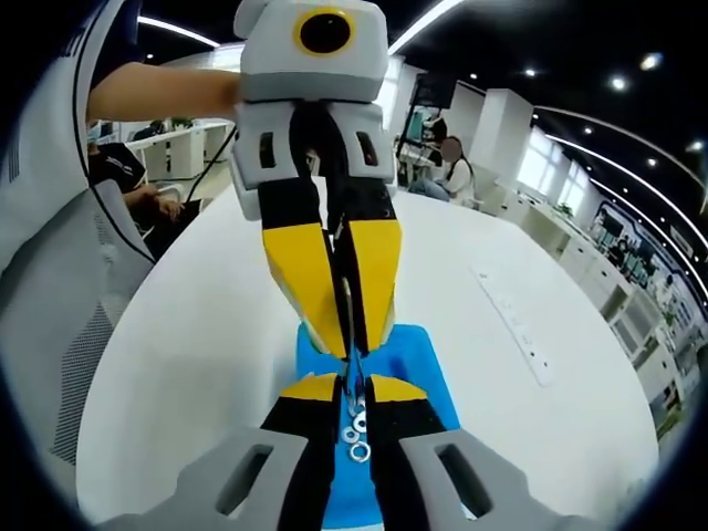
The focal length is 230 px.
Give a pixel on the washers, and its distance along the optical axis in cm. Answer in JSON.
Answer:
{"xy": [358, 451], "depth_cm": 15.4}

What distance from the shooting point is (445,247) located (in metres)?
0.50

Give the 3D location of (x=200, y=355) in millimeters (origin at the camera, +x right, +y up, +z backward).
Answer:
(-157, -86, -189)

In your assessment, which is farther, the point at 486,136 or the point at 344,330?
the point at 486,136

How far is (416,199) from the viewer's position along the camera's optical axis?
2.496ft

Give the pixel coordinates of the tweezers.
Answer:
(351, 374)

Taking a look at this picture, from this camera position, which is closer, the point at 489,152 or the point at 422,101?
the point at 422,101

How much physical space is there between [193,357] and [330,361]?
14.4cm

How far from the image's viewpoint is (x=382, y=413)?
0.239 feet

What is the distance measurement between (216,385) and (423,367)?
0.20m

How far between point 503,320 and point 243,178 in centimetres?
41.2

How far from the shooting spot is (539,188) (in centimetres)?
379.9

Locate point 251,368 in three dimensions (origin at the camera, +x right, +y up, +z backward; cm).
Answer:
(-10.1, -9.5, -19.8)

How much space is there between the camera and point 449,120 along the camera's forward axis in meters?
3.42

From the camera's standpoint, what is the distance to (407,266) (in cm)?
40.4

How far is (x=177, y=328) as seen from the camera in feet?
0.66

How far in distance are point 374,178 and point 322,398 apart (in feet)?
0.30

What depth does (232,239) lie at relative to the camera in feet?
1.18

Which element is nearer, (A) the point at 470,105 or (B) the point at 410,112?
(B) the point at 410,112
